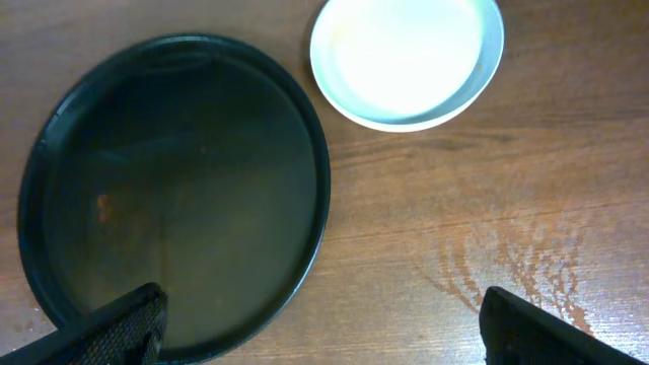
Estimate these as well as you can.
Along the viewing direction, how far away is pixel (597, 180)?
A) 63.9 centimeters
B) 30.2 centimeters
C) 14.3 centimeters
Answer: B) 30.2 centimeters
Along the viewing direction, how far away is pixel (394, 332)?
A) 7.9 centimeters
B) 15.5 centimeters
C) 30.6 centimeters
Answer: C) 30.6 centimeters
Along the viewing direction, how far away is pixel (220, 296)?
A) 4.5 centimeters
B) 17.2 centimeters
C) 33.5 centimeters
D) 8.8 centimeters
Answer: C) 33.5 centimeters
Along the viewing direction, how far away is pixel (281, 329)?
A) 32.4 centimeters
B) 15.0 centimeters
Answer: A) 32.4 centimeters
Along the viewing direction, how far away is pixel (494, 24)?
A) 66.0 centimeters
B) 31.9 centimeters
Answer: B) 31.9 centimeters
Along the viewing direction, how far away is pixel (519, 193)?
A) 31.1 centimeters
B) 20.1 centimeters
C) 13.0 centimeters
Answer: A) 31.1 centimeters
